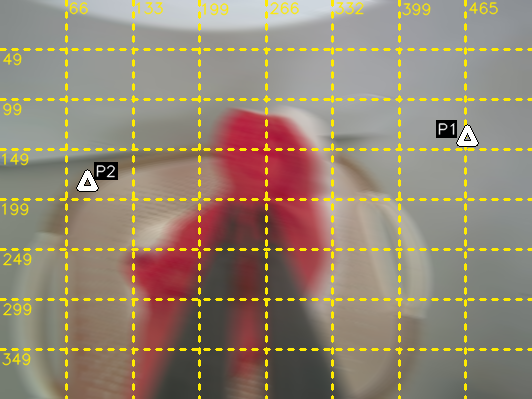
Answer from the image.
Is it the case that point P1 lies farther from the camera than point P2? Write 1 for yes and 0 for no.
1
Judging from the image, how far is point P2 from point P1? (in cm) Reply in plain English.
The 3D distance between point P2 and point P1 comes to 63.8 cm.
